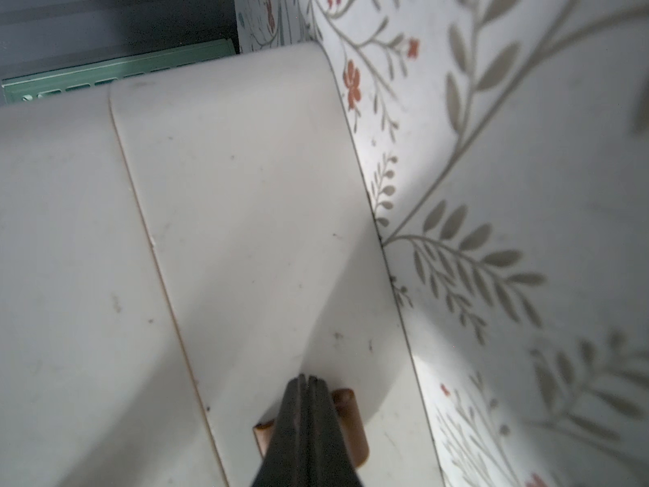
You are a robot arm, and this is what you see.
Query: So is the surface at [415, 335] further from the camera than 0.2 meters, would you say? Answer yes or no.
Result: No
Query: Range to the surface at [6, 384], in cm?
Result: The surface at [6, 384] sits about 7.1 centimeters away.
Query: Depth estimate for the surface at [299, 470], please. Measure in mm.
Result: The depth is 63 millimeters.
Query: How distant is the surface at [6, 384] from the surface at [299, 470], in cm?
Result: 8.4 centimeters or so.
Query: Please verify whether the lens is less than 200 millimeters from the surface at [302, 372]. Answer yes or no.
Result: Yes
